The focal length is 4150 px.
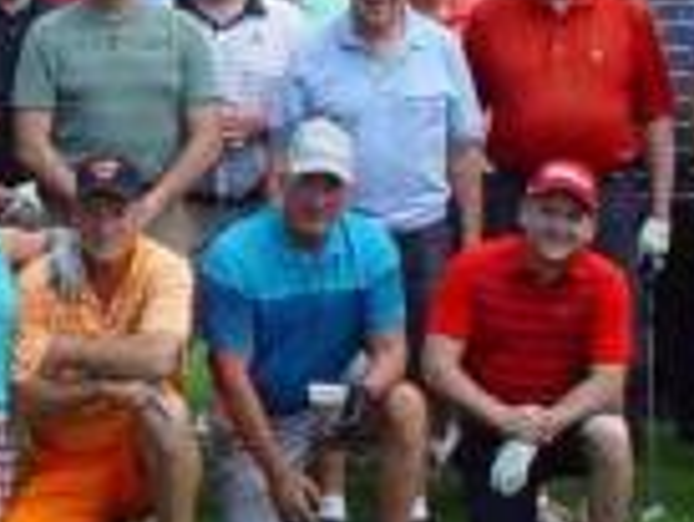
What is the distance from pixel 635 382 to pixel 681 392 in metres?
0.94

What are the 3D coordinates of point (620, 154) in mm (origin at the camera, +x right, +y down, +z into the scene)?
(772, -303, 12010)

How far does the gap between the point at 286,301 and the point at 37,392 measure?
0.71 m

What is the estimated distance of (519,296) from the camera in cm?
1100

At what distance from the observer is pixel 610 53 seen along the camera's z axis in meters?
12.0

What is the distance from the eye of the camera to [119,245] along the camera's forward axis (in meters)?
10.9

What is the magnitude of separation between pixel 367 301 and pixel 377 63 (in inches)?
33.4

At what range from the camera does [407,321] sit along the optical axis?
1182 centimetres

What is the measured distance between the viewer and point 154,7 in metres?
11.6

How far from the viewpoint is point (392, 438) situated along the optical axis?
35.7 feet

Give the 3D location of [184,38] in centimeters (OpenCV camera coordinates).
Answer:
(-45, -62, 1158)

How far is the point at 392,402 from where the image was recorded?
10.9 meters

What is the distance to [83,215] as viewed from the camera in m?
10.9

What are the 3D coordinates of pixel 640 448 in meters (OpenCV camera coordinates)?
(0.88, 0.56, 12.70)

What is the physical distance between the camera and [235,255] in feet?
36.4
